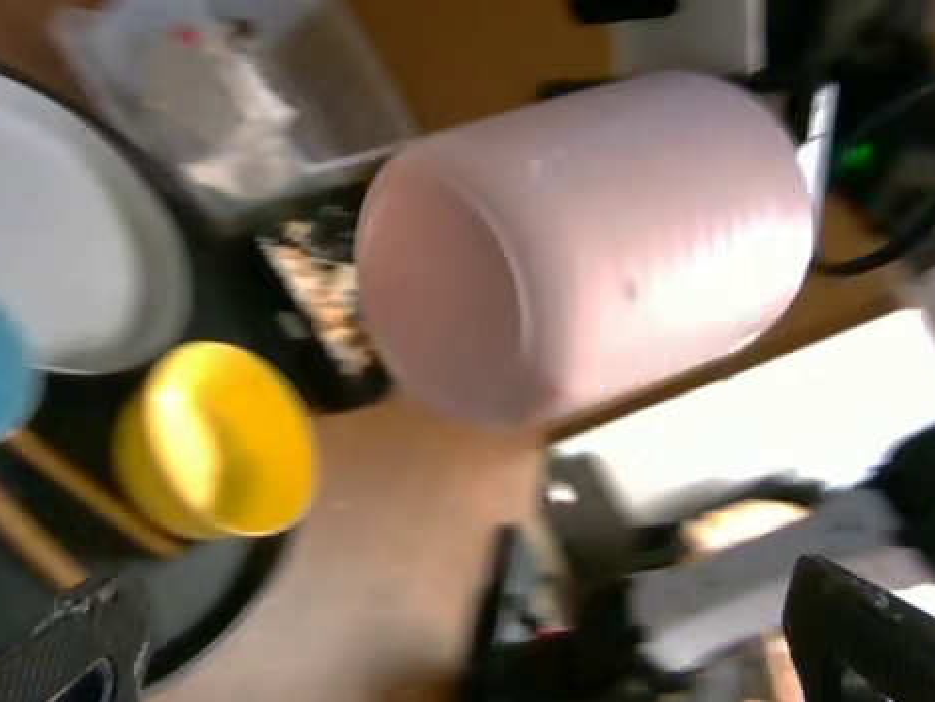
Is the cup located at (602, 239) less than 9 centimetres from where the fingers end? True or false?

True

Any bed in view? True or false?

False

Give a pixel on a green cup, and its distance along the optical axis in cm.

This photo doesn't show any green cup.

